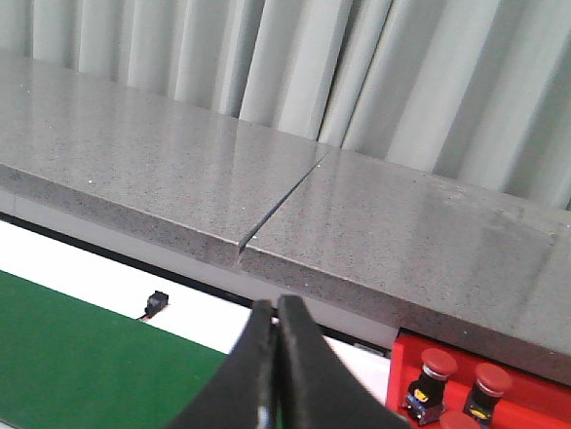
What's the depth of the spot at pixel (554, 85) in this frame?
1066mm

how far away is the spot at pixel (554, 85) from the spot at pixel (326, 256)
759mm

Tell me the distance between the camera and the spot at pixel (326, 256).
645mm

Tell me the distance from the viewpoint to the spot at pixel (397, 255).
694mm

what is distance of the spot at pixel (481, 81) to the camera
1098mm

